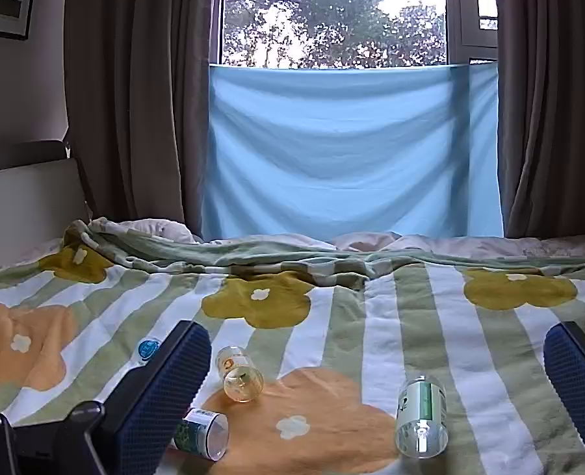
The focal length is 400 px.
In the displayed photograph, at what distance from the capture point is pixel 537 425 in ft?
1.319

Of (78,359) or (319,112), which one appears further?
(319,112)

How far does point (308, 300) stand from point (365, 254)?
0.796 feet

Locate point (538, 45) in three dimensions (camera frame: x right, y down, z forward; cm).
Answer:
(72.1, -58.4, 93.7)

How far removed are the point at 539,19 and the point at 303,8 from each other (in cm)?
82.8

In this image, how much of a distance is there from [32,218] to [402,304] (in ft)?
3.709

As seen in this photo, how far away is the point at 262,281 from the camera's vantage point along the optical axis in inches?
36.95

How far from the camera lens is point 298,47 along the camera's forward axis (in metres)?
1.340

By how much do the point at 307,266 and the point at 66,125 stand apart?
1173 millimetres

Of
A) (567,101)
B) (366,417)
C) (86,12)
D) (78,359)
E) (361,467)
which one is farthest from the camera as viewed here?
(86,12)

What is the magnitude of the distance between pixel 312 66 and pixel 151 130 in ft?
2.002

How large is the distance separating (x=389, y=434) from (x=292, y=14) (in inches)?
53.95

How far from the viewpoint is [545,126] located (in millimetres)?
1001

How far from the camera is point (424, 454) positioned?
0.395m

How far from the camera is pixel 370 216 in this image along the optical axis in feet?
4.588

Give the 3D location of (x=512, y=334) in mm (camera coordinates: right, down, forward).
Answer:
(371, 175, 602)

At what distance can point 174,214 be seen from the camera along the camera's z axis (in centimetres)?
134.2

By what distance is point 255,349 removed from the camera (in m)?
0.698

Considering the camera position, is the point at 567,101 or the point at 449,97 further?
the point at 449,97

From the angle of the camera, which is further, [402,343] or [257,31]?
[257,31]

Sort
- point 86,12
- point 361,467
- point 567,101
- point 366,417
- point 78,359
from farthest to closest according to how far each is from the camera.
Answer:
1. point 86,12
2. point 567,101
3. point 78,359
4. point 366,417
5. point 361,467

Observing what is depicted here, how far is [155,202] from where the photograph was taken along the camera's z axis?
1309mm

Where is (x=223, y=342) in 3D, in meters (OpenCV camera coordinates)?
(-0.132, 0.193, 0.721)
